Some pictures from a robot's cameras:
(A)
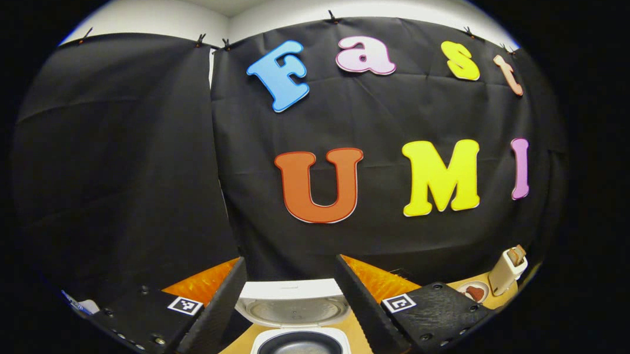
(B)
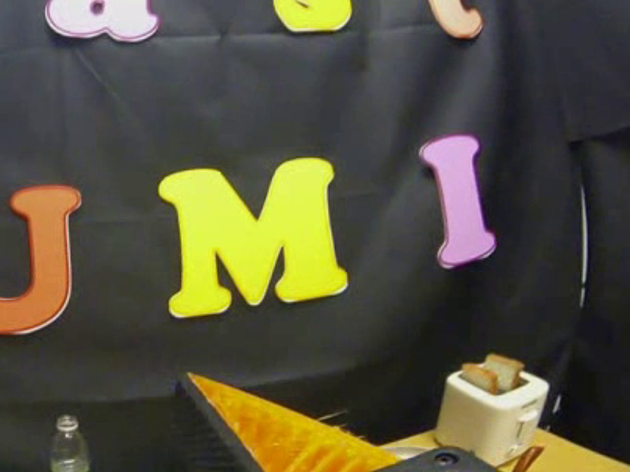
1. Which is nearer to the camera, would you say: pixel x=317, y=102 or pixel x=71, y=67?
I'd say pixel x=71, y=67.
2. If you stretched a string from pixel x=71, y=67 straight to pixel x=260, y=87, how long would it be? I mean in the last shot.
Close to 0.353 m.
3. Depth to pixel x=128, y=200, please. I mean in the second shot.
Roughly 0.795 m.
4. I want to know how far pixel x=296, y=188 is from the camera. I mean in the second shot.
Roughly 0.889 m.
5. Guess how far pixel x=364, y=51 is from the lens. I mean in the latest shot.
Around 0.946 m.
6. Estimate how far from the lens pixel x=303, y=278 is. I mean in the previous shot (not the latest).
Looks like 0.649 m.
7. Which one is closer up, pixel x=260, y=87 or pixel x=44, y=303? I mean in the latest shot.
Should be pixel x=44, y=303.
